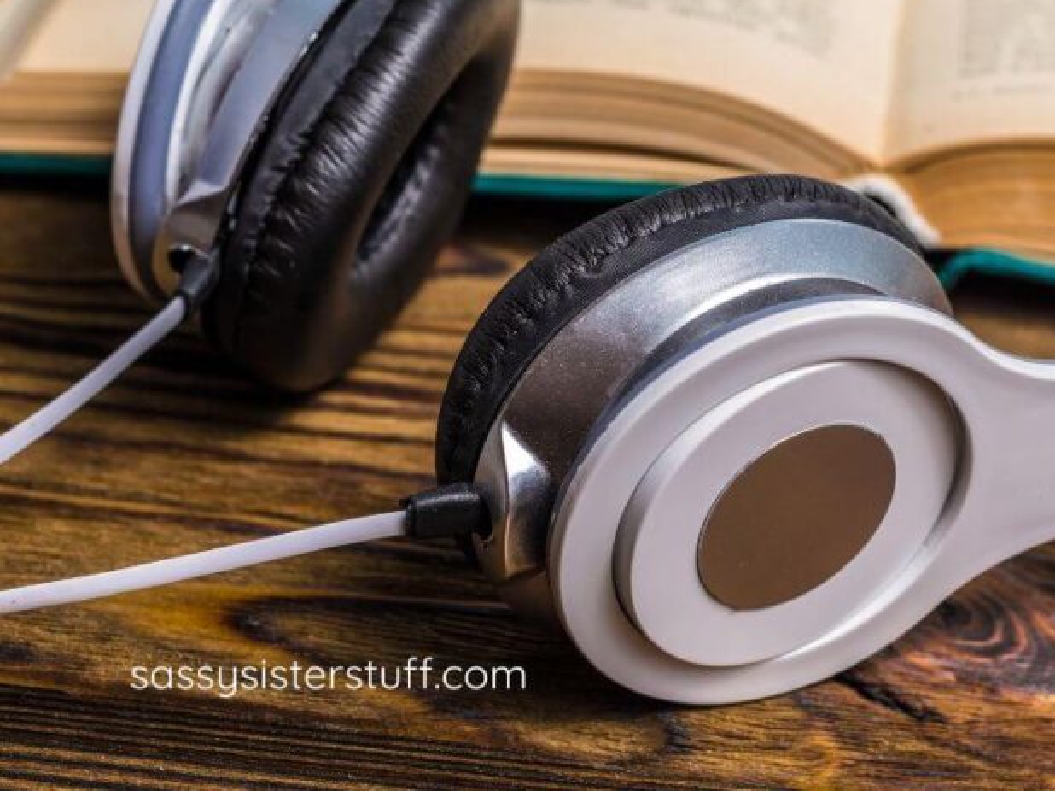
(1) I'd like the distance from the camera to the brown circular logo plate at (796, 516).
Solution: It's about 36.3 centimeters away.
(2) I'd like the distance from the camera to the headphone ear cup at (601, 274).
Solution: It's about 35.1 centimeters away.
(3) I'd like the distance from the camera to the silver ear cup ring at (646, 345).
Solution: It's about 34.7 centimeters away.
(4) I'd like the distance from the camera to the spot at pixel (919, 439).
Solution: It's about 36.9 centimeters away.
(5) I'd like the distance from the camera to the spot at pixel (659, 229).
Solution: It's about 35.5 centimeters away.
